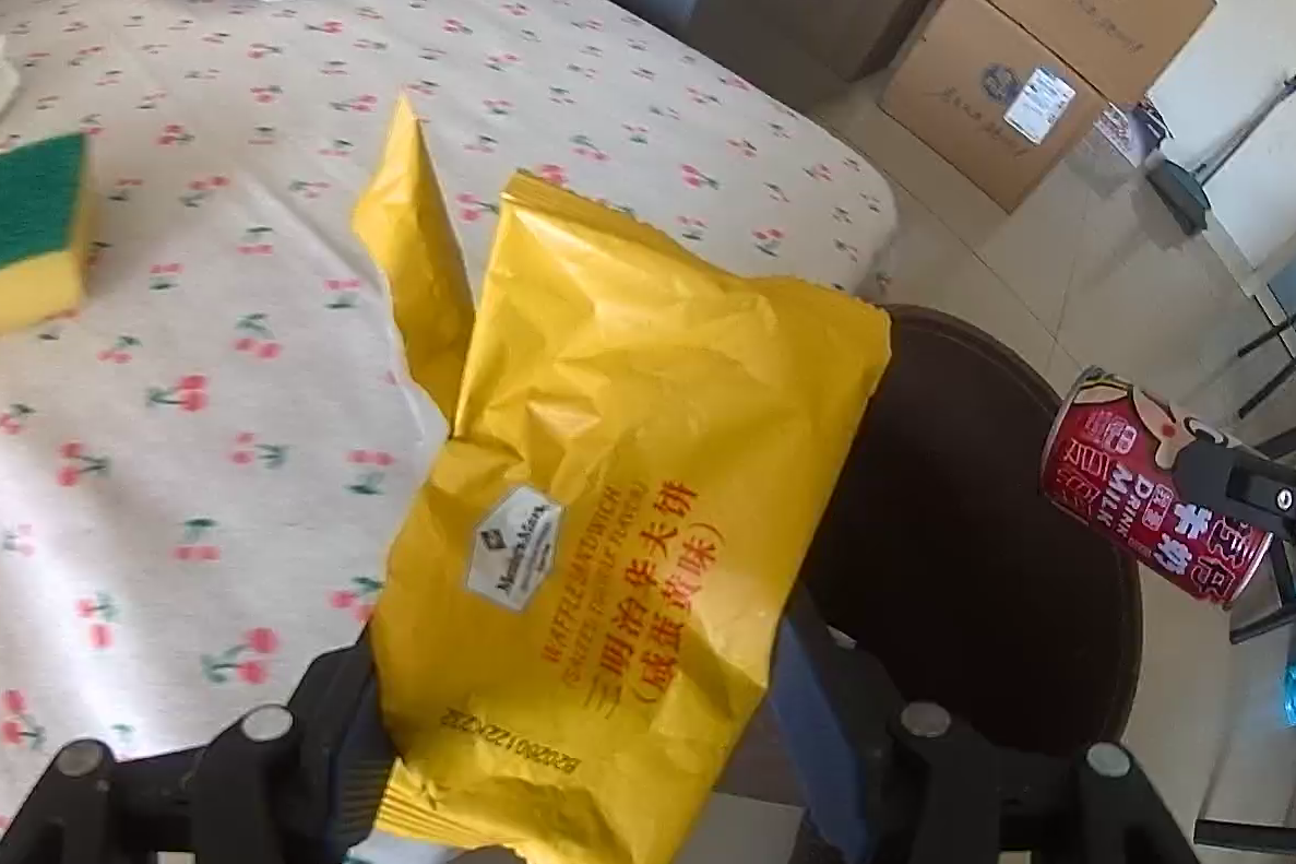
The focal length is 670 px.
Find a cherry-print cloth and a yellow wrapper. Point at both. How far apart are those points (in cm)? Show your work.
Cherry-print cloth: pixel (115, 521), depth ≈ 13.7 cm
Yellow wrapper: pixel (599, 546), depth ≈ 9.9 cm
Offset in the image plane ≈ 12.2 cm
Depth offset = 13.7 - 9.9 = 3.8 cm
Straight-line distance = √(offset in the image plane² + depth offset²) = √(12.2² + 3.8²) = 12.8 cm
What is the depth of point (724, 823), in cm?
44.2
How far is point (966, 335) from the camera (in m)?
0.318
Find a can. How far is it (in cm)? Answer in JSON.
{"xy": [1115, 442], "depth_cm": 15.5}
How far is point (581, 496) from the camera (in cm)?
10.0
